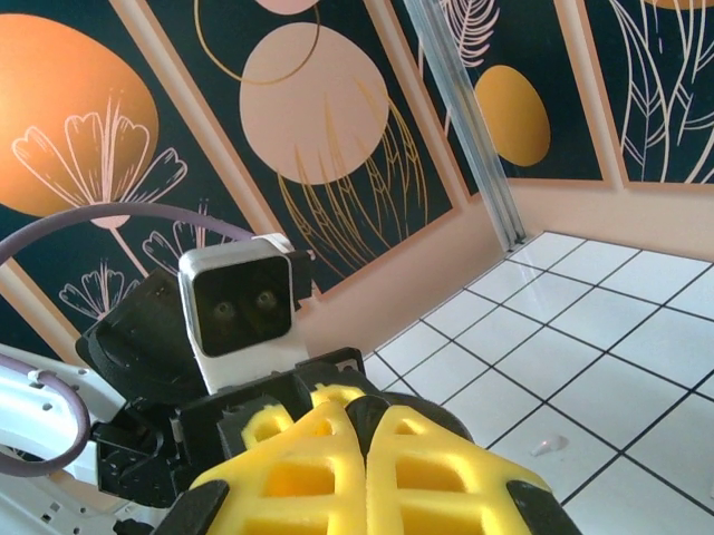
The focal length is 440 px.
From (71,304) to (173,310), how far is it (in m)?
0.523

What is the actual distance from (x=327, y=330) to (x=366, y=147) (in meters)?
0.336

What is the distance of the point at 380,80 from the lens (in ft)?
2.488

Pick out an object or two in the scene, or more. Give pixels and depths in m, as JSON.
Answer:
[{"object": "dark earbud", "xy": [367, 411], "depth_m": 0.088}]

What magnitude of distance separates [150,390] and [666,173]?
633mm

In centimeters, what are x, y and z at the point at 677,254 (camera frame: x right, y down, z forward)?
(45.0, -2.4, 61.1)

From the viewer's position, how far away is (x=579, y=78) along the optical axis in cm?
59.1

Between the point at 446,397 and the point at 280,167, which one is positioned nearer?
the point at 446,397

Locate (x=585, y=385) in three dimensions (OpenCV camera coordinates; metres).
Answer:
(0.263, 0.130, 0.503)

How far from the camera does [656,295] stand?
22.26 inches

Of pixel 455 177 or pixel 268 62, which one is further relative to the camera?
pixel 455 177

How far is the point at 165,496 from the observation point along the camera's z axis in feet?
0.930

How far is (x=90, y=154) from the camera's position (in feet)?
2.068

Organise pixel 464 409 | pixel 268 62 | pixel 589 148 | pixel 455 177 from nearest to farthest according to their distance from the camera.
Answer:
pixel 464 409 → pixel 589 148 → pixel 268 62 → pixel 455 177

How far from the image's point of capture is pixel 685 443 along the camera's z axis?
39.8 cm

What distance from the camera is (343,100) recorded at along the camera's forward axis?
0.744m

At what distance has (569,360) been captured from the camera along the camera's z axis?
0.544 meters

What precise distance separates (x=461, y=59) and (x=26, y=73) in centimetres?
66.1
